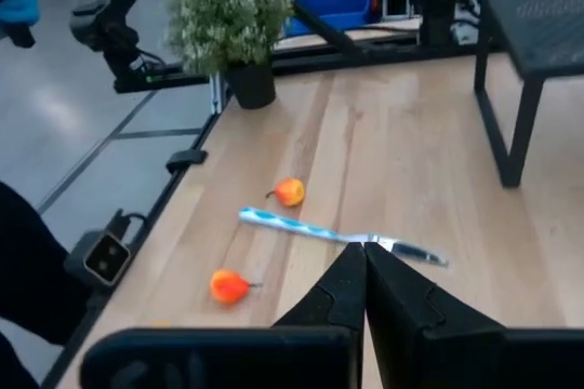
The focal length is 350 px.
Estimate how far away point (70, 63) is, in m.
3.702
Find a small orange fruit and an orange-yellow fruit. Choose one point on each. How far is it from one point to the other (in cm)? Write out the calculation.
Small orange fruit: pixel (288, 190), depth ≈ 39.3 cm
Orange-yellow fruit: pixel (230, 286), depth ≈ 31.9 cm
Difference across the image ≈ 10.0 cm
Depth difference = 39.3 - 31.9 = 7.4 cm
Distance = sqrt(difference across the image^2 + depth difference^2) = sqrt(10.0^2 + 7.4^2) = 12.4 cm
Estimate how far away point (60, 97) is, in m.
3.084
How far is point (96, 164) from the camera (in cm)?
217.7
